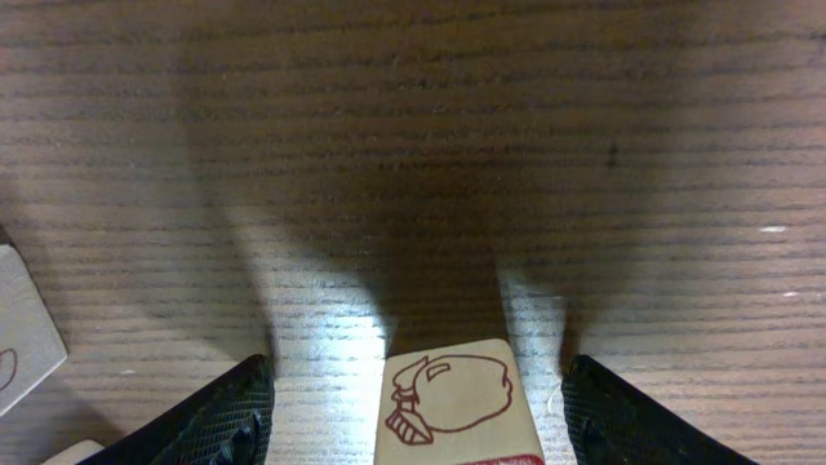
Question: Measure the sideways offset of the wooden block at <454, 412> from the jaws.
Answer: Right by 0.3 inches.

